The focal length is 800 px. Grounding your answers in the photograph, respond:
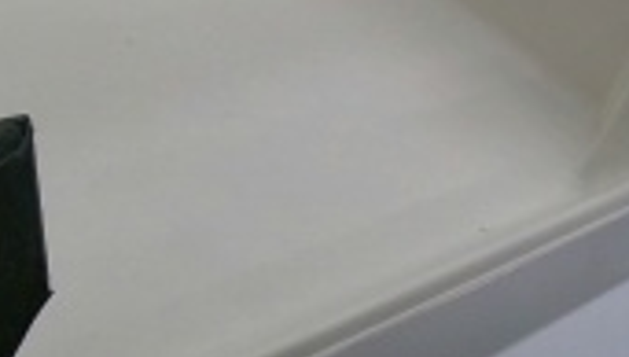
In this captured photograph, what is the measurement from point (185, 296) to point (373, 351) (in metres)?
0.05

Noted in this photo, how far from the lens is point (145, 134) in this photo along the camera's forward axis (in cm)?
23.3

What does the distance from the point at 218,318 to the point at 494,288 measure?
0.07m

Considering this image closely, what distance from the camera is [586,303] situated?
207mm

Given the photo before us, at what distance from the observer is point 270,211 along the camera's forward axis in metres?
0.22

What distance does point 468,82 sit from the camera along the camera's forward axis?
0.27 m

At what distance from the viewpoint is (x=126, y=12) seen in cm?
27.8

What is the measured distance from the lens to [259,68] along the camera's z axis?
263 millimetres

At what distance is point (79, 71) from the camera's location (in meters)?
0.25

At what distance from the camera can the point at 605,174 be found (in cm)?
22.9

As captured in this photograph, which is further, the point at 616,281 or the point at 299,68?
the point at 299,68

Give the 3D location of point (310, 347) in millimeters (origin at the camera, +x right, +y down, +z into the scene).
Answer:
(-1, 32, 155)

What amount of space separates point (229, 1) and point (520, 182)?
12.5 cm

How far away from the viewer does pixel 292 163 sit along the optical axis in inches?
9.12

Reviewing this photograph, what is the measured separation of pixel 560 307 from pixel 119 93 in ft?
0.47

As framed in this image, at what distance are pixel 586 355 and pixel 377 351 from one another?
5.2cm

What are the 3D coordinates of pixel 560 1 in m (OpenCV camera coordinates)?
(0.082, -0.059, 0.264)

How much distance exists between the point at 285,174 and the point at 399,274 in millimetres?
45

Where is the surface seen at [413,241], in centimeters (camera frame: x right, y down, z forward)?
(2.6, 1.7, 21.5)
